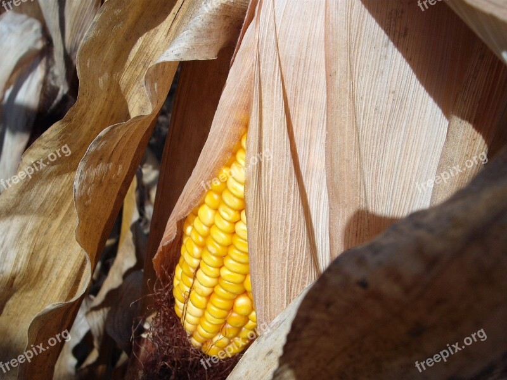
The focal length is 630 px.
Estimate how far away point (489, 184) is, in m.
0.182
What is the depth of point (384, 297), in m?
0.191
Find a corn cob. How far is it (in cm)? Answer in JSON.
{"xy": [217, 266], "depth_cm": 29.3}
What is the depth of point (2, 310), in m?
0.324
